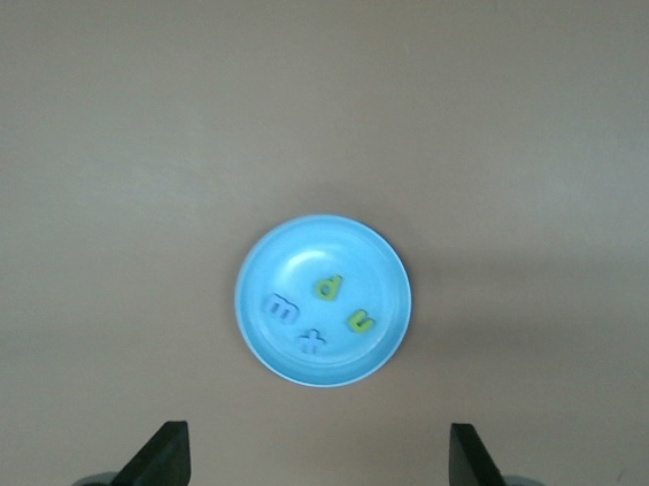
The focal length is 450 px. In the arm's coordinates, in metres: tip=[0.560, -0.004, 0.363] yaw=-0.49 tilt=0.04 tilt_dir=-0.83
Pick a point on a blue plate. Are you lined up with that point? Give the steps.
Blue plate: pixel (324, 298)
Going straight down, the gripper lands at: (327, 302)
Gap right in the picture ≈ -0.004 m
Gap up in the picture ≈ 0.005 m
Picture right, in the arm's axes = (cos(yaw), sin(yaw)) = (cos(-0.49), sin(-0.49)) = (0.882, -0.471)
Picture up, in the arm's axes = (-sin(yaw), cos(yaw)) = (0.471, 0.882)
Move = gap right · picture right + gap up · picture up = -0.004 · (0.882, -0.471) + 0.005 · (0.471, 0.882) = (-0.001, 0.006) m
Target = tip + move = (0.560, -0.004) + (-0.001, 0.006) = (0.559, 0.002) m
Distance to move = √((-0.001)² + 0.006²) = 0.006 m
Lined up (within 0.02 m)? 0.006 < 0.02, so yes
